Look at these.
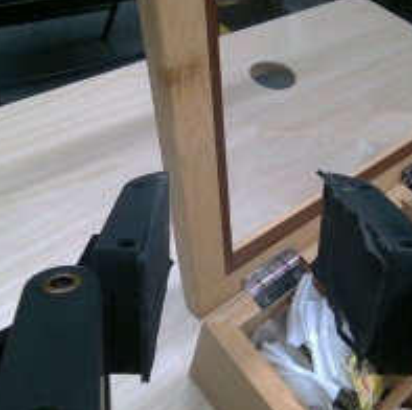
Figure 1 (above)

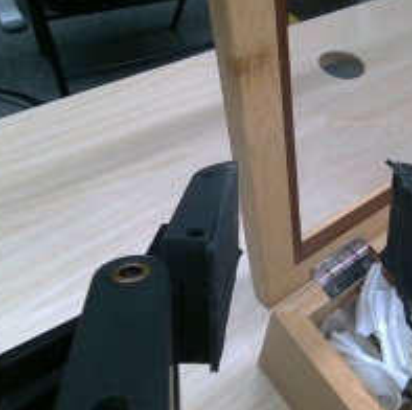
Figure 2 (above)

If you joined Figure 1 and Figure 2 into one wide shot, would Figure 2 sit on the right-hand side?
no

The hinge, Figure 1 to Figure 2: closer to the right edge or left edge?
right edge

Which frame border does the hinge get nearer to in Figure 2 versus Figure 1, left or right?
right

